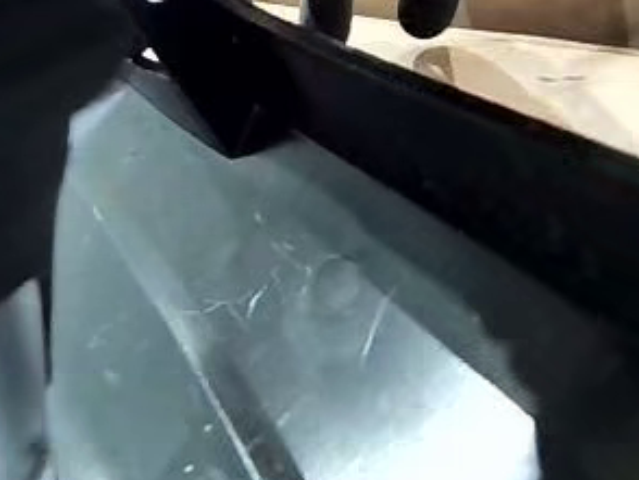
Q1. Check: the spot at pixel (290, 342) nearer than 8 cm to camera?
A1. No.

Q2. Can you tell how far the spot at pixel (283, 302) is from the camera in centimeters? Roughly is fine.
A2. 14 cm.

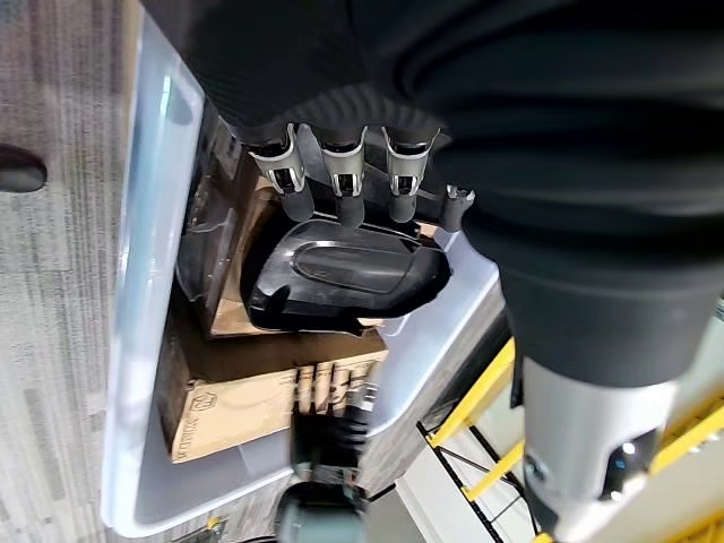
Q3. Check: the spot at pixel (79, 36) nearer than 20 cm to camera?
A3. No.

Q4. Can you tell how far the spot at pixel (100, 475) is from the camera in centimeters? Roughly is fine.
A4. 109 cm.

